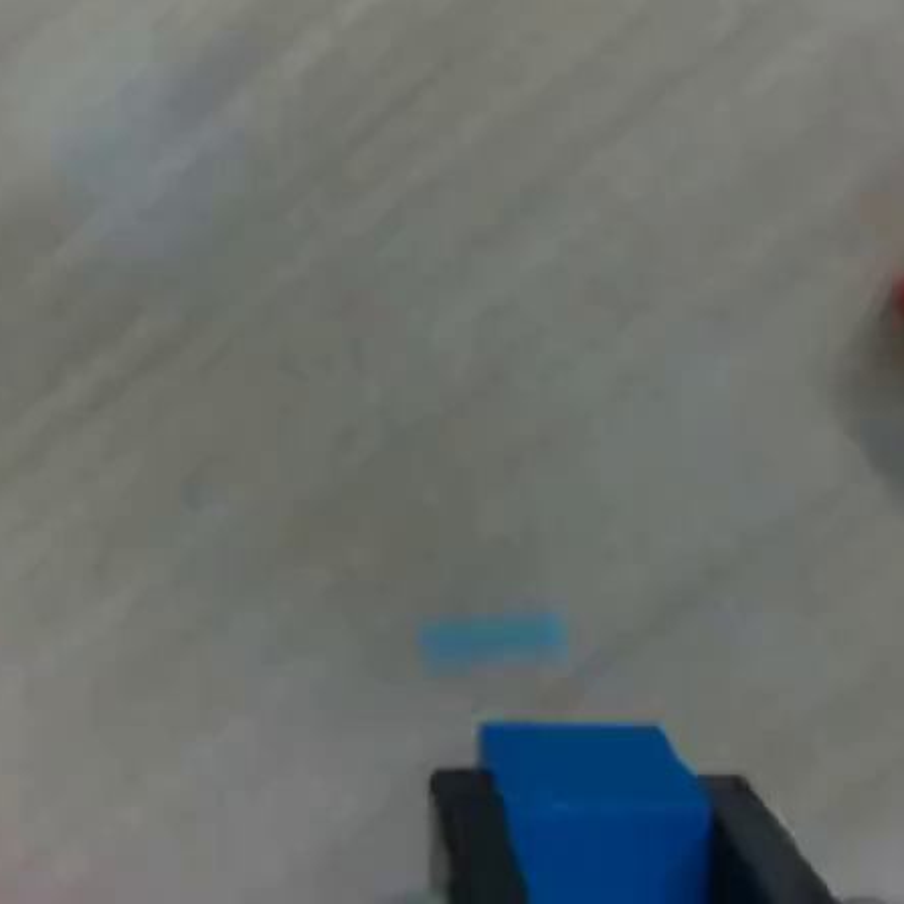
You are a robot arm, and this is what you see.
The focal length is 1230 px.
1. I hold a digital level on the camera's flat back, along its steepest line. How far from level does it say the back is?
Around 14 degrees.
